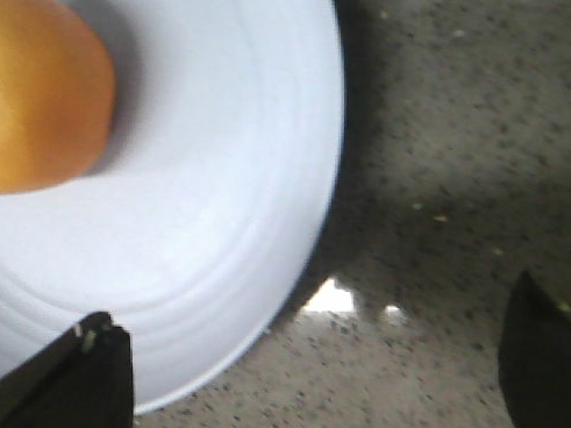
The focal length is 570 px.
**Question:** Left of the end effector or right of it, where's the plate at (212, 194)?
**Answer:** Left

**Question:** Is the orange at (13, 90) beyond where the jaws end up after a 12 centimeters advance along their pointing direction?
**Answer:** No

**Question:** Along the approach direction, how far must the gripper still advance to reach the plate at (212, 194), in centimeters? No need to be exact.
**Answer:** 11 centimeters

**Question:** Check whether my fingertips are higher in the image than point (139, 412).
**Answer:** Yes

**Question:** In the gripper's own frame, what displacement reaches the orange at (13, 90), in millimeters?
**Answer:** Left: 92 millimeters, then up: 38 millimeters, then forward: 80 millimeters

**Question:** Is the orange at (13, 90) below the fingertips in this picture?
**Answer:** No

